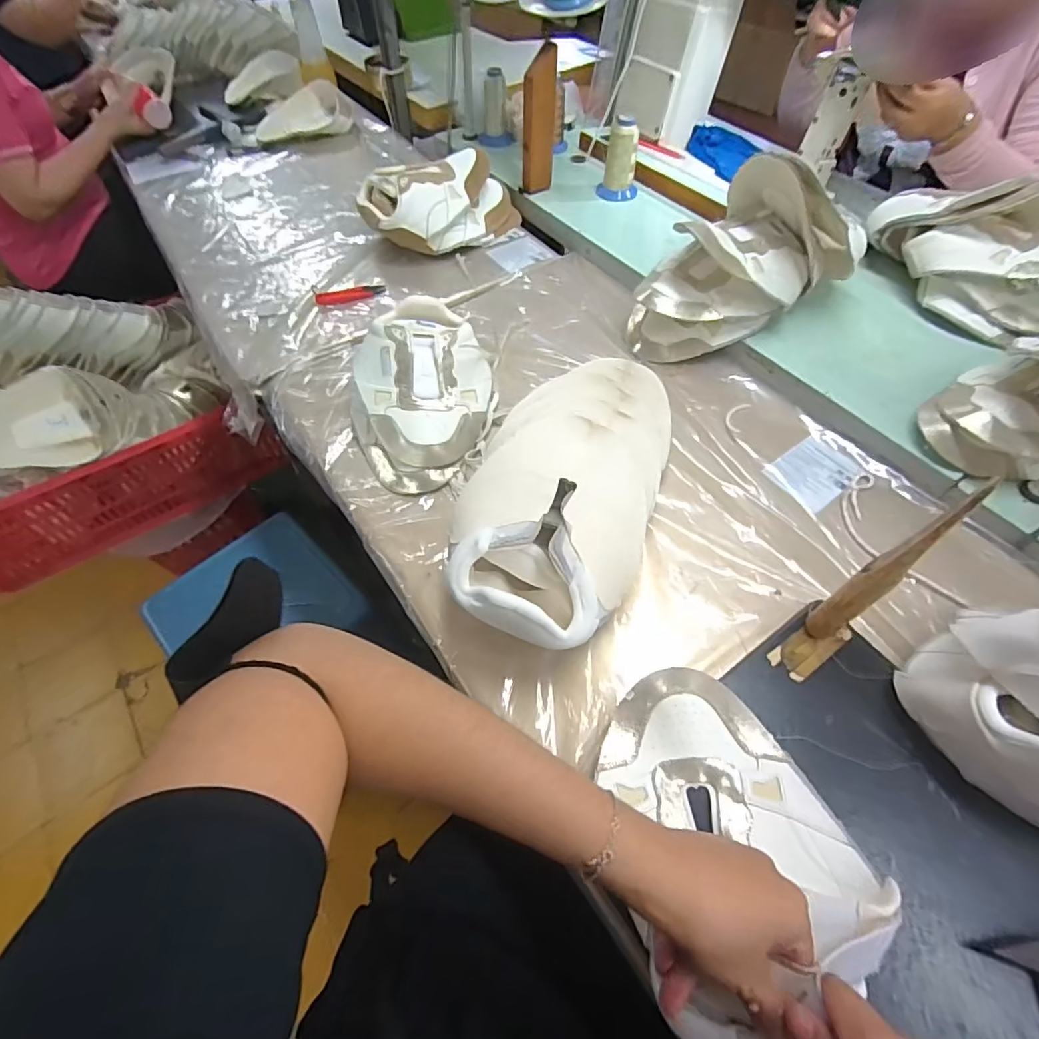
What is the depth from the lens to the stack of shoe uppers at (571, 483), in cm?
53.9
